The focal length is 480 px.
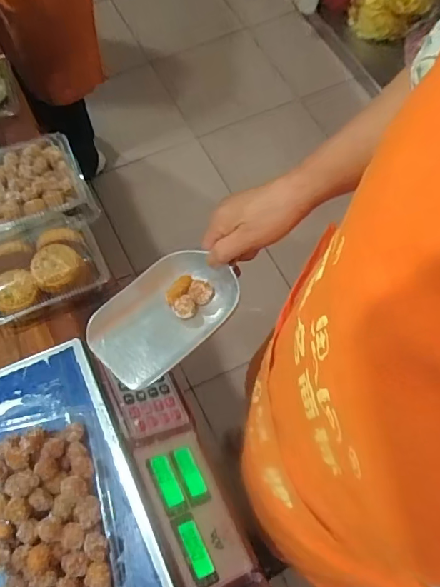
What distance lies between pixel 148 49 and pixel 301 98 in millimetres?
568

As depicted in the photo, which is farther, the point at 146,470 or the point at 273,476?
the point at 146,470

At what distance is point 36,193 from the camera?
0.668 meters

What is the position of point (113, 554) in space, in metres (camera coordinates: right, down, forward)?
(-0.109, 0.270, 0.456)

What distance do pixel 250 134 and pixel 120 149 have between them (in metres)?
0.455

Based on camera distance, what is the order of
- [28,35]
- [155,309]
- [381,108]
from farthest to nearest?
1. [28,35]
2. [155,309]
3. [381,108]

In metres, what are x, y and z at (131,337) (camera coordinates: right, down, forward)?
(-0.092, 0.046, 0.477)

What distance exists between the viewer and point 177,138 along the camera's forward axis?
1676 mm

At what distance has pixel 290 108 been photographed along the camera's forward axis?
176.2 centimetres

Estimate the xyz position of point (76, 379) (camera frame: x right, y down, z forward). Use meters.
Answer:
(-0.167, 0.101, 0.530)

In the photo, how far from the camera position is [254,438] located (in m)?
0.505

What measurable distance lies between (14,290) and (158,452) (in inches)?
11.88

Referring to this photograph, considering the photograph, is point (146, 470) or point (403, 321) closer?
point (403, 321)

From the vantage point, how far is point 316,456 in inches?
13.45

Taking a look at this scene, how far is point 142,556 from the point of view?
17.96 inches

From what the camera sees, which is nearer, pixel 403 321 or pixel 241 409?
pixel 403 321

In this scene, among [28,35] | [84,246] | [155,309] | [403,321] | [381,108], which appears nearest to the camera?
[403,321]

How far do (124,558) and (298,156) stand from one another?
5.109ft

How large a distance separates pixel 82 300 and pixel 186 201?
1018mm

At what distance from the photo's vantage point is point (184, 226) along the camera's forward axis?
164.0cm

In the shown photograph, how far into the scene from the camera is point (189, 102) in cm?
170.8

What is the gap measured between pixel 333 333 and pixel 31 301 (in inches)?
20.17

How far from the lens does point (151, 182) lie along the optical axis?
163.2 centimetres
